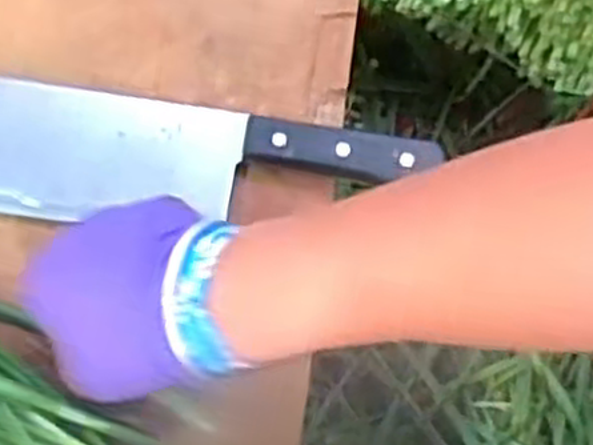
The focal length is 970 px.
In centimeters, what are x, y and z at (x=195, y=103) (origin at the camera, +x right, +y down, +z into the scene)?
(-5.2, -6.1, 49.7)

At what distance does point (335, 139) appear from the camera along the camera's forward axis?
48.5 cm

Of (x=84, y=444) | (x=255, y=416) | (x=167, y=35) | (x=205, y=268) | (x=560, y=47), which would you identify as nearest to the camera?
(x=205, y=268)

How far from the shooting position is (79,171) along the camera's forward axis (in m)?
0.479

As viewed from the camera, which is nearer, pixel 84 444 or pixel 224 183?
pixel 84 444

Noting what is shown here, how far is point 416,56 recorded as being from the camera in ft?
2.551

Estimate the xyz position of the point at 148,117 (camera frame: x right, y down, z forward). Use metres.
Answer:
(-0.075, -0.053, 0.490)

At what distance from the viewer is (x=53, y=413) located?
40.9 centimetres

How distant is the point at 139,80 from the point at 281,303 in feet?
0.635

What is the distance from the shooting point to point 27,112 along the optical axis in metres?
0.485

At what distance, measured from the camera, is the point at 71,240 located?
398 mm

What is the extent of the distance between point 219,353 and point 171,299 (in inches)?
1.07

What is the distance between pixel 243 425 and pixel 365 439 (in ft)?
0.621

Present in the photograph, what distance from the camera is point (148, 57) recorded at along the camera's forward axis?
50.1cm

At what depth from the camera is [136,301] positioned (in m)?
0.374

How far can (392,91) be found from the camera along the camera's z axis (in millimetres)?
794

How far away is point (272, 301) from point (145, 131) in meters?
0.172

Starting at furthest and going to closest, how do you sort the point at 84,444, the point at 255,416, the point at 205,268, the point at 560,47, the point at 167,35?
1. the point at 560,47
2. the point at 167,35
3. the point at 255,416
4. the point at 84,444
5. the point at 205,268

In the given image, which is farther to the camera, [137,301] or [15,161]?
[15,161]

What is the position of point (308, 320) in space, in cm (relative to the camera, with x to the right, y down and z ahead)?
(0.4, 3.5, 34.9)

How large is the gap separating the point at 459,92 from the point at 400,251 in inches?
18.12

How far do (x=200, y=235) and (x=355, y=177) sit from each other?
12.9cm

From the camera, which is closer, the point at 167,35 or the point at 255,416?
the point at 255,416
